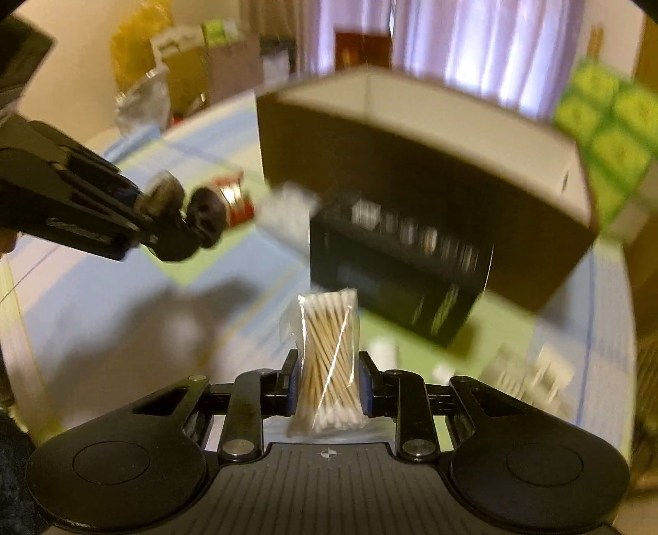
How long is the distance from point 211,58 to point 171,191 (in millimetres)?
1163

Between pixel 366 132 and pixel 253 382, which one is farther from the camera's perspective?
pixel 366 132

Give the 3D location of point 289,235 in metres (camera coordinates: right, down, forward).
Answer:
(-0.036, -0.046, 0.284)

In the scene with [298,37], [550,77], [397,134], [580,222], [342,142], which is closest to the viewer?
[580,222]

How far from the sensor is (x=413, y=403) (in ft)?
0.251

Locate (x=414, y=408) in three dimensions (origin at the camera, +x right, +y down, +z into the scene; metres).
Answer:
(0.023, 0.033, 0.074)

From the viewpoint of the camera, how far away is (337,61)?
0.449 meters

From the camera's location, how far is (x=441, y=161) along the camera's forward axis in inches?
8.21

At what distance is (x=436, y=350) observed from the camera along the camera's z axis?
0.229 metres

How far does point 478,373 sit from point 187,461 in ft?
0.742

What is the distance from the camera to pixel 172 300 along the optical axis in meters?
0.248

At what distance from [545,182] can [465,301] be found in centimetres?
32.9

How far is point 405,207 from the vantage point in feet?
0.853

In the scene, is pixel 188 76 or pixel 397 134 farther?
pixel 188 76

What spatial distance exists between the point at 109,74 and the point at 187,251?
175.0 centimetres

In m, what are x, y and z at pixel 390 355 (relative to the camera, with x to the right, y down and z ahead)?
(0.041, 0.047, 0.196)

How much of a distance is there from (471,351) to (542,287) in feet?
0.283

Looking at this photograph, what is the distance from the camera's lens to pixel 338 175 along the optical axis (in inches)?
11.05

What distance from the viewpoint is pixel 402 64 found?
3.837 feet

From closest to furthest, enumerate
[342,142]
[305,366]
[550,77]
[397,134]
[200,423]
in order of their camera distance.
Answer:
[200,423] < [305,366] < [397,134] < [342,142] < [550,77]

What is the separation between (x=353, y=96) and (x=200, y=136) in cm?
26.5

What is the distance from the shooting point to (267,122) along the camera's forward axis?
0.937 ft

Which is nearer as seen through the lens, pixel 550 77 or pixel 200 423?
pixel 200 423
